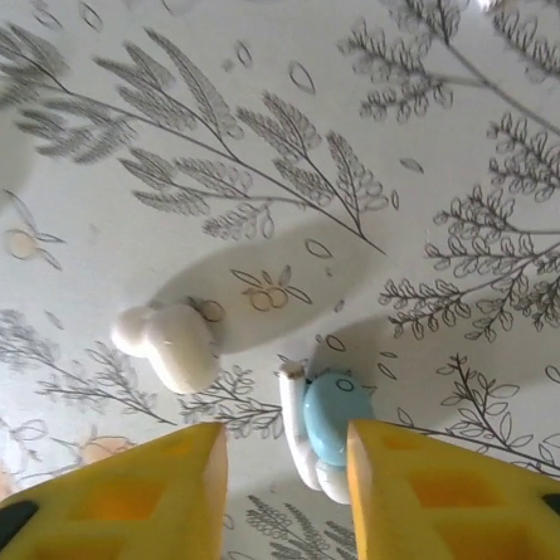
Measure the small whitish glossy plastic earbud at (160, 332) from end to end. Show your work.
Real span ~ 2.6 cm
Opposite edges: (130, 308), (216, 376)
Span in pixels = sqrt((216 - 130)**2 + (376 - 308)**2) = 110 px
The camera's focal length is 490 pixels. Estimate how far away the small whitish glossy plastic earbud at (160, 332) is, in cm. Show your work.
Depth = focal length * real span / span in pixels = 490 * 2.6 / 110 = 11.6 cm
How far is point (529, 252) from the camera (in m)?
0.104
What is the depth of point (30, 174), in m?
0.118
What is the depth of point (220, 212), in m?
0.113
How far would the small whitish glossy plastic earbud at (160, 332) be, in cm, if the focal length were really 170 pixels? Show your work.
Depth = focal length * real span / span in pixels = 170 * 2.6 / 110 = 4.0 cm
